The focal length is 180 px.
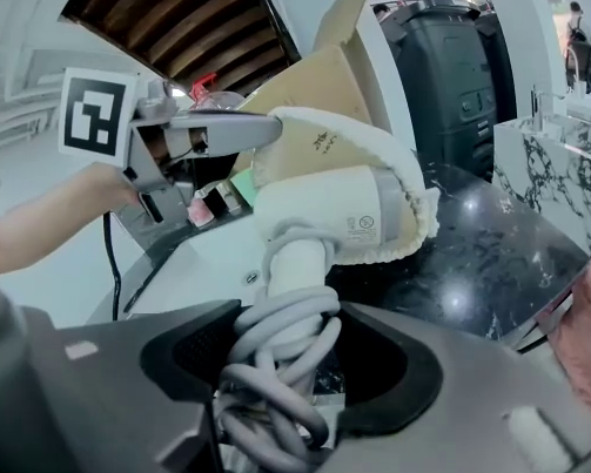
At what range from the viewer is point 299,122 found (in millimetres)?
142

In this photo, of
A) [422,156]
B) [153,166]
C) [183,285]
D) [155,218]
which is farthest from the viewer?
[183,285]

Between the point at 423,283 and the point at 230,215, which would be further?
the point at 230,215

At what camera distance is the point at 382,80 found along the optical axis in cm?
44.9

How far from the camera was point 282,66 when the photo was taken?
5.135 ft

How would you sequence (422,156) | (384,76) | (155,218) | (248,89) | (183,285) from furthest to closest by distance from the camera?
(248,89) > (384,76) > (183,285) > (422,156) > (155,218)

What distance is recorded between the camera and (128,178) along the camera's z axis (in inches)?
3.90

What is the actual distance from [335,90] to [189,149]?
0.394m

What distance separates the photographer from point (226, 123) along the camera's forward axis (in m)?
0.115

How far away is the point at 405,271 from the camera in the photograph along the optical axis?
150 millimetres

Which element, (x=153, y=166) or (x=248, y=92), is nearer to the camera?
(x=153, y=166)

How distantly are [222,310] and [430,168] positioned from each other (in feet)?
1.146

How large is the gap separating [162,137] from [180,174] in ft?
0.160

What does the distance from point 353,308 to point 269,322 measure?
0.046 m

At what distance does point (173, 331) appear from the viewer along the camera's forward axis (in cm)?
6.1

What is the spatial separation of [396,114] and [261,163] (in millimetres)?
659

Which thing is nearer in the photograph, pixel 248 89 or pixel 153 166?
pixel 153 166

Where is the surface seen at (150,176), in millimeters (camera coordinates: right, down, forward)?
(-112, -44, 108)

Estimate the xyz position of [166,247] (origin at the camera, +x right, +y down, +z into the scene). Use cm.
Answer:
(-46.9, 4.9, 56.1)

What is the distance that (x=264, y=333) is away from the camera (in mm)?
83

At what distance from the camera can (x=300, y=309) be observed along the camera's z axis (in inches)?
3.47

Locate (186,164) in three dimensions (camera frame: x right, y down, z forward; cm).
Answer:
(-11.1, -7.0, 15.2)

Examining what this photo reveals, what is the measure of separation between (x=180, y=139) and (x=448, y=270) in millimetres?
248
